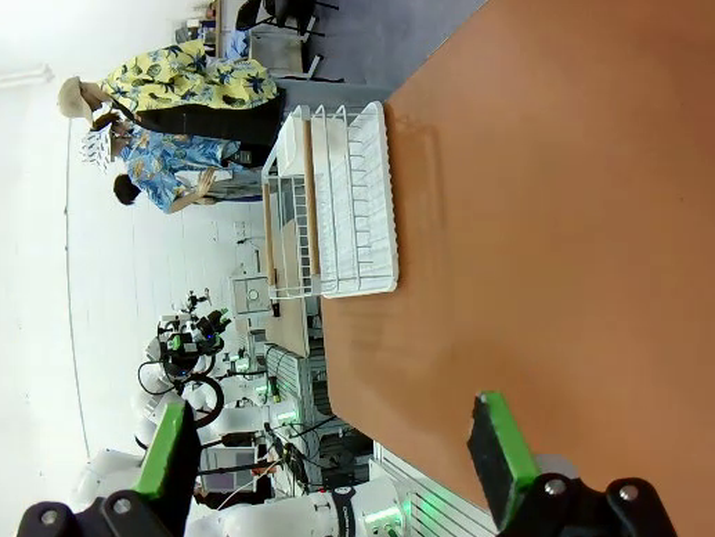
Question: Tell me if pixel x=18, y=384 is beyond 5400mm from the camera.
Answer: No

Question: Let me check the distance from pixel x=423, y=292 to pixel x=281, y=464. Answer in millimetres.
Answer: 1926mm

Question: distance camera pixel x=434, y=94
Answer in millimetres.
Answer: 679mm

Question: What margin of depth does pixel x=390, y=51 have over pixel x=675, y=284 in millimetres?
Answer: 2337mm

